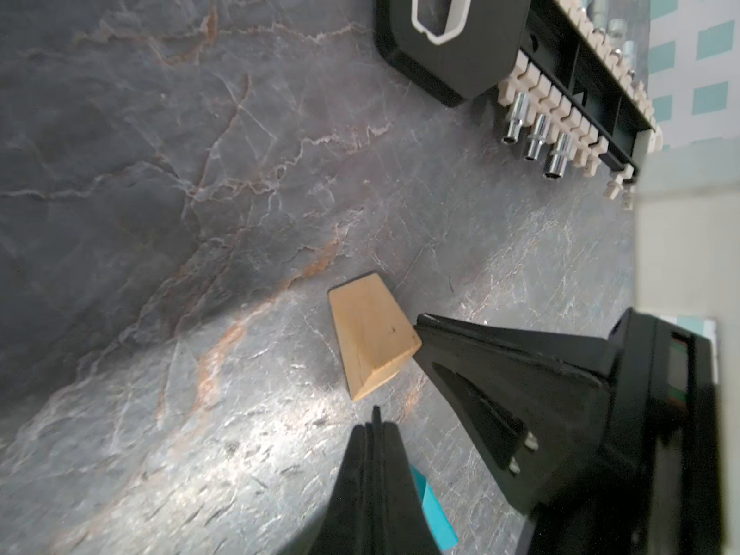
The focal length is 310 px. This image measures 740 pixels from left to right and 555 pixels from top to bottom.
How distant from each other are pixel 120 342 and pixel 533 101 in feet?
0.760

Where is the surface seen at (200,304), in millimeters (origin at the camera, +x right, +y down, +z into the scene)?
(-63, 9, 115)

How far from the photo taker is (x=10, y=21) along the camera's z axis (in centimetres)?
8.0

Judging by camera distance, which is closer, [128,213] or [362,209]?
[128,213]

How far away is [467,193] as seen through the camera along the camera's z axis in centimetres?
19.5

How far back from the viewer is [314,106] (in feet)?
0.428

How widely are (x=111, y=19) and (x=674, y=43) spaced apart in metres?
0.598

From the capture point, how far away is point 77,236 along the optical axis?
0.093m

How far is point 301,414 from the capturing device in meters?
0.145

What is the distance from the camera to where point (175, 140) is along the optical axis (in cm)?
10.4

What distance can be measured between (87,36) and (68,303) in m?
0.074

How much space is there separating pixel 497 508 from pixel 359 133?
0.963ft

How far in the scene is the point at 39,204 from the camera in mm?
88

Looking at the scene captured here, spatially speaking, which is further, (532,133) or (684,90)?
(684,90)

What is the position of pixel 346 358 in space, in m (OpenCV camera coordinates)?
(-0.011, 0.036, 0.148)

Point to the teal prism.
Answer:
(434, 514)

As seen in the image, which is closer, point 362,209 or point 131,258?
point 131,258

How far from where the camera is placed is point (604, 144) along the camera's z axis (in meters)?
0.223
